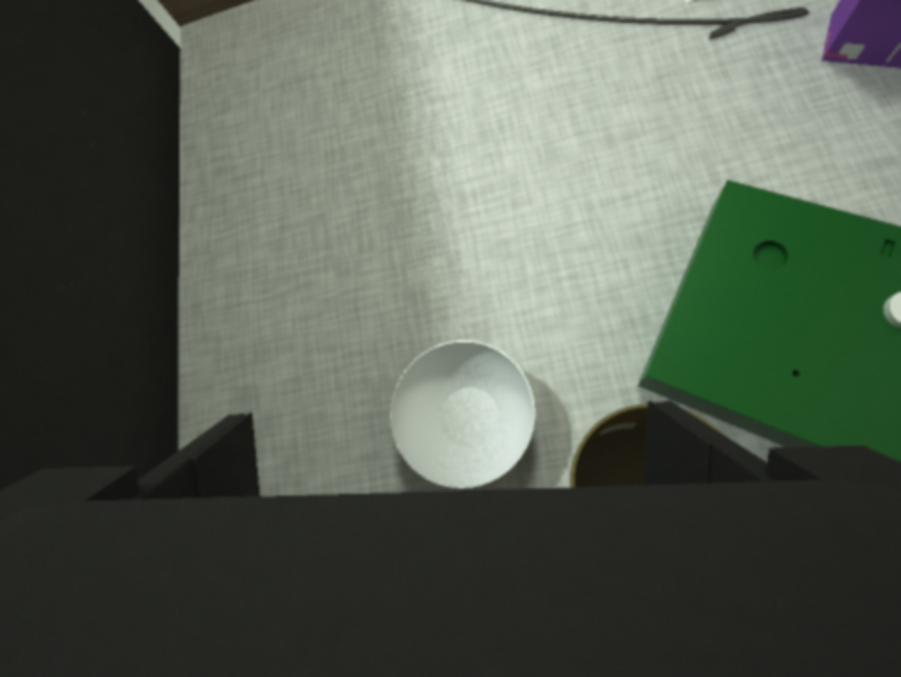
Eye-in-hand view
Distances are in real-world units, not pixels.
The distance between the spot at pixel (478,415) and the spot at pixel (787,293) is 8.7 in.
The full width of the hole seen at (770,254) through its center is 0.8 in.
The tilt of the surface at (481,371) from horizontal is 39°.
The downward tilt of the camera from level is 70°.
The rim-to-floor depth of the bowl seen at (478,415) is 1.4 in.
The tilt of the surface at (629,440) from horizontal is 0°.
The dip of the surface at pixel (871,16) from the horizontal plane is 90°.
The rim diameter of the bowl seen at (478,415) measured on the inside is 3.9 in.
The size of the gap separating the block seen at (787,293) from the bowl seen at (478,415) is 2.9 in.
